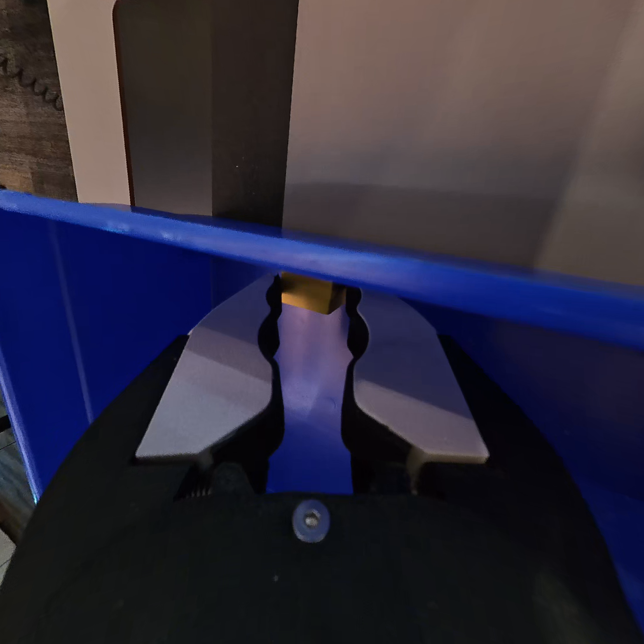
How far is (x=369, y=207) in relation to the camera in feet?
0.45

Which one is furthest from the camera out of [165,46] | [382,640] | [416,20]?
[165,46]

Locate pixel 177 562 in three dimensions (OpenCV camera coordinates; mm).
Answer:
(-21, 34, 46)

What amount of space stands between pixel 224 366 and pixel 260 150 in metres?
0.12

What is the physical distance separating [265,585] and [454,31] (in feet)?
0.52

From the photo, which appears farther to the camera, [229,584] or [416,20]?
[416,20]

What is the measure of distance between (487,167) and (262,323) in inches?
3.95

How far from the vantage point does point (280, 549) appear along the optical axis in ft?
0.16

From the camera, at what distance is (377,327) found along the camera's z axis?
0.10m

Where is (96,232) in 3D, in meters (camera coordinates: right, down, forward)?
(-0.095, -0.038, 0.127)

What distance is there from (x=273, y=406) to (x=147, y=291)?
0.393 feet

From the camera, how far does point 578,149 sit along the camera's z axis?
10.3cm

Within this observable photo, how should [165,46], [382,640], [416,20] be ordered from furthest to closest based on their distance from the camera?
1. [165,46]
2. [416,20]
3. [382,640]

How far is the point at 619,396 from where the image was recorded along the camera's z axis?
121 mm

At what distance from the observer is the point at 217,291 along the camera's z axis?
0.19 metres

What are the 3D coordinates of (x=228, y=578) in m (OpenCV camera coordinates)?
(-0.013, 0.035, 0.045)

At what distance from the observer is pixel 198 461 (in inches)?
2.47

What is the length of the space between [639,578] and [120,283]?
10.14 inches

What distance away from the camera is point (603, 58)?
93 millimetres

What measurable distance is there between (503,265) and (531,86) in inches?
2.37

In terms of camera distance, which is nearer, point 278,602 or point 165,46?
point 278,602

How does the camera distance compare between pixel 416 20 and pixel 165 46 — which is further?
pixel 165 46

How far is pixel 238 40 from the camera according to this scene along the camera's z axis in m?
0.14
